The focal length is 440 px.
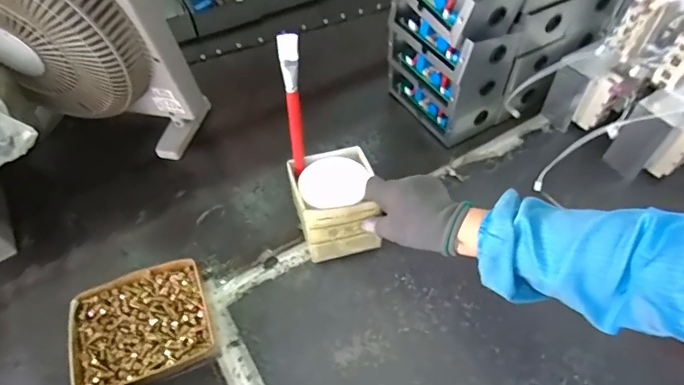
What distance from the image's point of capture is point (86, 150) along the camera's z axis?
0.810 meters

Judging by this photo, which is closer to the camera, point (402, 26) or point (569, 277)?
point (569, 277)

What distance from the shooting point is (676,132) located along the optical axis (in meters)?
0.662

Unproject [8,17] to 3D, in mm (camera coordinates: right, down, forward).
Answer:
(-445, -233, 591)

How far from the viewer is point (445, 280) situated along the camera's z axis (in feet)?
2.064

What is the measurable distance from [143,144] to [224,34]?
35.1 cm

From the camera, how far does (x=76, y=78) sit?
66.8cm

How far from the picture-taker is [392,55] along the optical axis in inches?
32.16

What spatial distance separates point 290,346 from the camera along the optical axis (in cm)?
57.3

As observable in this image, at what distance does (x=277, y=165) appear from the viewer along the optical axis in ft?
2.532

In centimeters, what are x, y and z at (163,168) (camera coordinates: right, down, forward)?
(-31.3, -4.2, 77.6)

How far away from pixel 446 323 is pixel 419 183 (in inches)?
7.76

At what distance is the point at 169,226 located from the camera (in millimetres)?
707

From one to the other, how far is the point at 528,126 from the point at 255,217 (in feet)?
1.669

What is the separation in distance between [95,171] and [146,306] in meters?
0.325

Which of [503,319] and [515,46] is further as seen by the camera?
[515,46]

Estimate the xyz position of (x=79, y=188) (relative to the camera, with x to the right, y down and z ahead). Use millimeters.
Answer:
(-456, -7, 765)

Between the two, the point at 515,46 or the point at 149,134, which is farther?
the point at 149,134

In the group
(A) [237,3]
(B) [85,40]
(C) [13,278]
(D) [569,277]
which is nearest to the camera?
(D) [569,277]

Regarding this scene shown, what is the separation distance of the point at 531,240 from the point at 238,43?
2.670 feet

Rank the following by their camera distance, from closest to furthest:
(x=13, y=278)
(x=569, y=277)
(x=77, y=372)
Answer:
(x=569, y=277), (x=77, y=372), (x=13, y=278)

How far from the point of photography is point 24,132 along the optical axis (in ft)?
1.877

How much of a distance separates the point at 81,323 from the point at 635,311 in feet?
2.049
